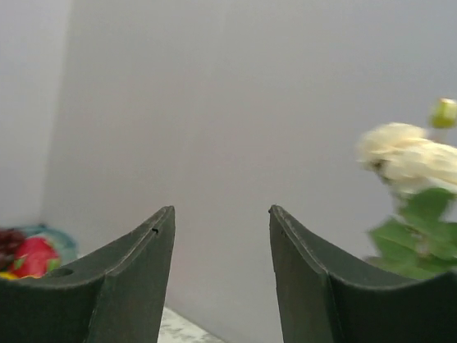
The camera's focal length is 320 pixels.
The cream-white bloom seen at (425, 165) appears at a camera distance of 281 millimeters.
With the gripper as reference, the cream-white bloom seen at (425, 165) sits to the right.
